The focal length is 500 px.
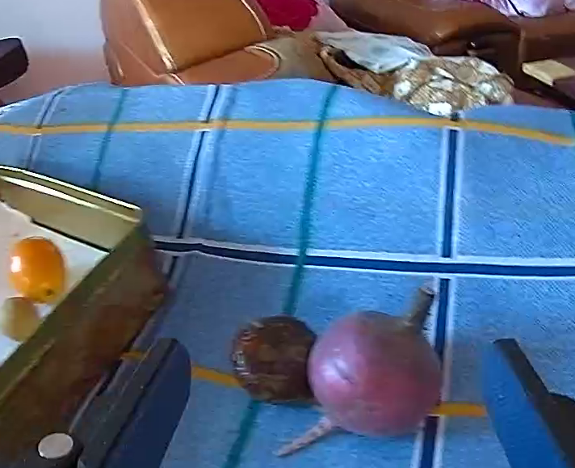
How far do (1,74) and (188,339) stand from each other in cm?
188.2

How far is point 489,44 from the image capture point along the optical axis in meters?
1.818

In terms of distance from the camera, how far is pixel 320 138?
277mm

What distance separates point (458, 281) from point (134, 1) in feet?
3.924

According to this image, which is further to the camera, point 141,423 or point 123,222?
point 123,222

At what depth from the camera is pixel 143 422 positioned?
0.084 meters

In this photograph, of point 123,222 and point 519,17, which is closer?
point 123,222

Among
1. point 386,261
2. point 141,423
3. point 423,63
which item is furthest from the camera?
point 423,63

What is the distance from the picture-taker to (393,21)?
1.954m

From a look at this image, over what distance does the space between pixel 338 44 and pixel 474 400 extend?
139.8 centimetres

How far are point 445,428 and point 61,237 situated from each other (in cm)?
25.8

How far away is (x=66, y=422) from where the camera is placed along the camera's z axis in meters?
0.203

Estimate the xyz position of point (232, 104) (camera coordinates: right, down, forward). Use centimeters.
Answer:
(-3.5, -8.1, 30.6)

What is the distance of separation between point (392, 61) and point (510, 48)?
898mm

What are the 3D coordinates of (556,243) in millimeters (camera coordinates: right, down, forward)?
(135, 6, 224)

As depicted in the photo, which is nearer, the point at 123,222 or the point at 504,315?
the point at 504,315

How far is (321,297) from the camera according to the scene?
25.0cm

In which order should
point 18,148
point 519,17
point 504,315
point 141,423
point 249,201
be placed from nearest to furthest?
point 141,423, point 504,315, point 249,201, point 18,148, point 519,17

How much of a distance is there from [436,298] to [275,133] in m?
0.132

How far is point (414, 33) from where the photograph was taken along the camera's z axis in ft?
6.085

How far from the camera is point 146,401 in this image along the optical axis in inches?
3.45

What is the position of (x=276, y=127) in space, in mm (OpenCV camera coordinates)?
(-7, -63, 289)

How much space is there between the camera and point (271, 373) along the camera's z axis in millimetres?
196
